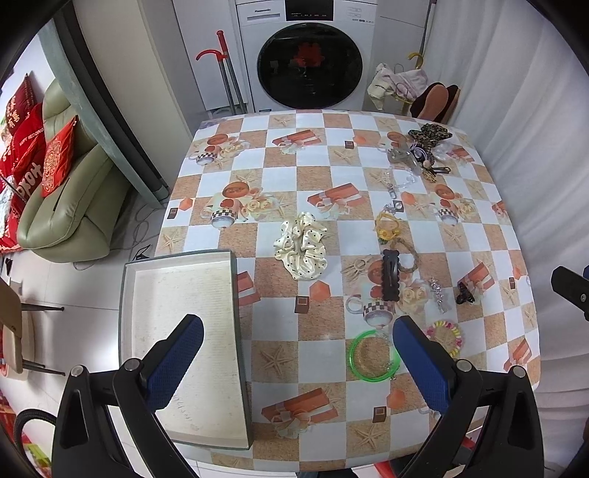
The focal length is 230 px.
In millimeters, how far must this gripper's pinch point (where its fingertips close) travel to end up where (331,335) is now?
198

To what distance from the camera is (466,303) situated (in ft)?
1.01

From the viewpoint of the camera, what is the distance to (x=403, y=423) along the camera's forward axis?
9.34 inches

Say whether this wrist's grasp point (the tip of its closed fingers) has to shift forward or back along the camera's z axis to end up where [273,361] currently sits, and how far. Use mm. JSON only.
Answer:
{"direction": "forward", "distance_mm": 160}

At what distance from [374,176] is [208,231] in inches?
13.02

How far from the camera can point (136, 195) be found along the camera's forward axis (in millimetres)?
1135

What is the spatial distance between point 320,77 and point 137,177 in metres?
0.99

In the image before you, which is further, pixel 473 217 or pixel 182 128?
pixel 182 128

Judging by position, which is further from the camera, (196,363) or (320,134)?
(320,134)

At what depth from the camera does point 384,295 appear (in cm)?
31.8

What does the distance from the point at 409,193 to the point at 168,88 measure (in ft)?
2.88

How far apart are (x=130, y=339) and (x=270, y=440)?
10.79 inches

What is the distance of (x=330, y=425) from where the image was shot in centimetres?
24.7

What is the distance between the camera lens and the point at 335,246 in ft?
1.17

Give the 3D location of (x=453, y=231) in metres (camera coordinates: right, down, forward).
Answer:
(0.300, -0.038, 0.362)

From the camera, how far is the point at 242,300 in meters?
0.33

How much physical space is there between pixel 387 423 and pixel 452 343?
0.16 meters

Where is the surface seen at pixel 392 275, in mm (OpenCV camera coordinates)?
(148, 37, 328)

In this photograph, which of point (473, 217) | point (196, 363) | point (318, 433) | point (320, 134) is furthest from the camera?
point (320, 134)

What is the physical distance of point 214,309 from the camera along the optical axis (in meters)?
0.32

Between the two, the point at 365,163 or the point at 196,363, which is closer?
the point at 196,363

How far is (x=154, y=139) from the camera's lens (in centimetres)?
78.8

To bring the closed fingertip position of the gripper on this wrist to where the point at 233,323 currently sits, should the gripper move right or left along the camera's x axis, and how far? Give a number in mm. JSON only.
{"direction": "left", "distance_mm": 93}

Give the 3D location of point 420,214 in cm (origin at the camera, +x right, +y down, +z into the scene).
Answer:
(23.2, -6.9, 37.7)

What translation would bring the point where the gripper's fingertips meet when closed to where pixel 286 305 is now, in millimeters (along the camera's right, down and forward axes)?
(-15, 44, 192)

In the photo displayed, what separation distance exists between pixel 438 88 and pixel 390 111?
15.40 inches

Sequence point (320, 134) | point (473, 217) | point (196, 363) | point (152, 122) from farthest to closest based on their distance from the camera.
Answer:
point (152, 122)
point (320, 134)
point (473, 217)
point (196, 363)
